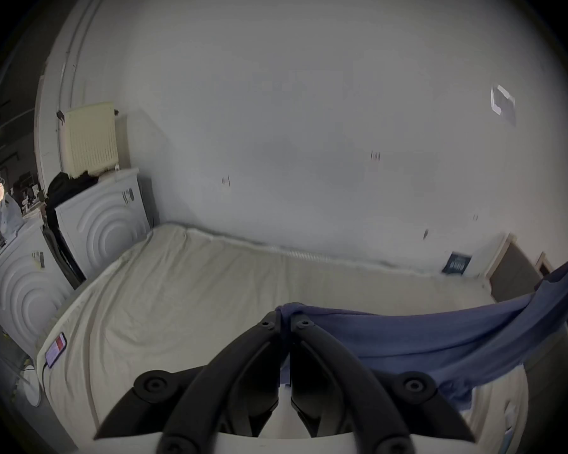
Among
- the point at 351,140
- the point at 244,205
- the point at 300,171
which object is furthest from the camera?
the point at 244,205

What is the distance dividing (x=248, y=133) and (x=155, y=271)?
666 mm

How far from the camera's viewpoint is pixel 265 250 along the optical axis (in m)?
0.713

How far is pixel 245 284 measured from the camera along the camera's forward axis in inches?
21.87

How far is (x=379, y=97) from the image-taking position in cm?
48.5

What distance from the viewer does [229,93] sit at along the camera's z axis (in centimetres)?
61.4

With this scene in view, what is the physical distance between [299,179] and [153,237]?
0.736m

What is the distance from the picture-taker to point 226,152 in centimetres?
76.0

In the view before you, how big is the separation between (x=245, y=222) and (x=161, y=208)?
68.8cm

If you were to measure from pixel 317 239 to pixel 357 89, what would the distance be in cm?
66.9

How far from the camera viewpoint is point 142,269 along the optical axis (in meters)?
0.541

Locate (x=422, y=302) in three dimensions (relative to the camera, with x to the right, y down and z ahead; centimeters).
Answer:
(49.6, 26.5, 48.3)

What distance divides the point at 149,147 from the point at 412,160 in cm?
139.8

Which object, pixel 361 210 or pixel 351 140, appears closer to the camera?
pixel 351 140

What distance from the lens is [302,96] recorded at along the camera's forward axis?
0.565 meters

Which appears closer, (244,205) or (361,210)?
(361,210)

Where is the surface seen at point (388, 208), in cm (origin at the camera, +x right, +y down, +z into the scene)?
(44.0, -8.2, 67.7)

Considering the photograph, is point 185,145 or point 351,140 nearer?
point 351,140

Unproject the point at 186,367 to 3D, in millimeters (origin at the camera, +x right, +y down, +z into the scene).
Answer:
(-231, 332, 298)

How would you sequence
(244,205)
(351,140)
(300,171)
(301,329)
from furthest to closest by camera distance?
(244,205), (300,171), (351,140), (301,329)

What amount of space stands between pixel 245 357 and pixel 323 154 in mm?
706

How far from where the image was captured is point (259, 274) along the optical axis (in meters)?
0.598

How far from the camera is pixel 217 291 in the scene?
516 millimetres
